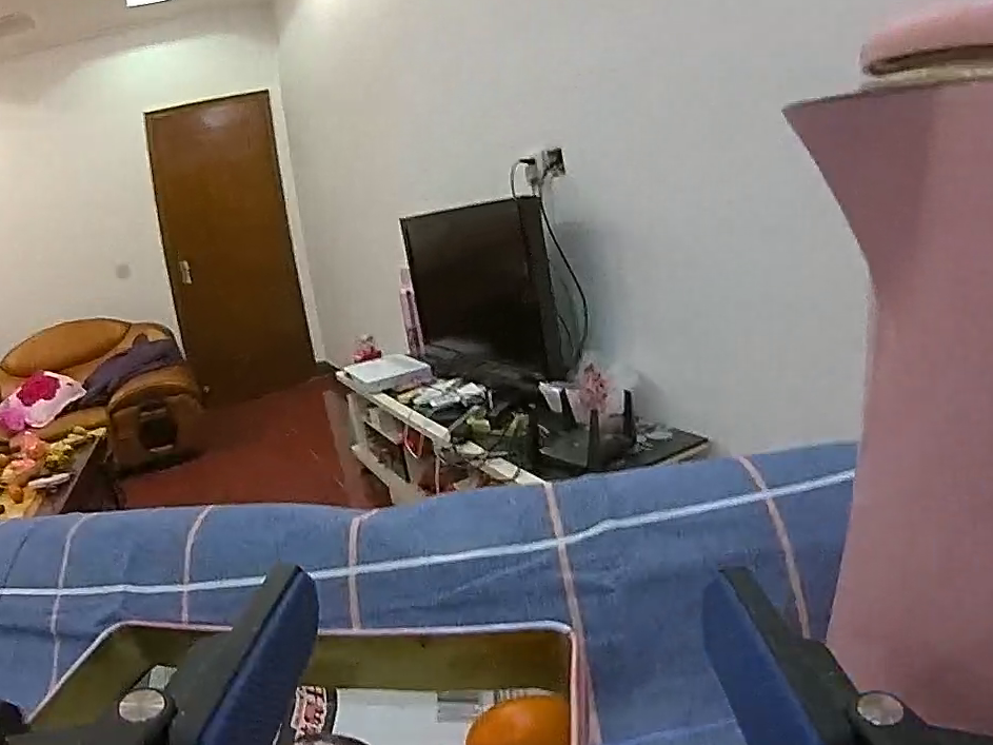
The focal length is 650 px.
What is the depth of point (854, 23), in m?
0.77
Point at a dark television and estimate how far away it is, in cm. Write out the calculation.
Pixel: (478, 260)
Edge pixels: (469, 205), (495, 363)
Size in pixels = sqrt((495 - 469)^2 + (363 - 205)^2) = 160 px
True size: about 43.9 cm
Distance from the camera = focal length * true size / size in pixels = 650 * 43.9 / 160 = 178.3 cm
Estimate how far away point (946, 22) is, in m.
0.08
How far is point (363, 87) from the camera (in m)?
2.60
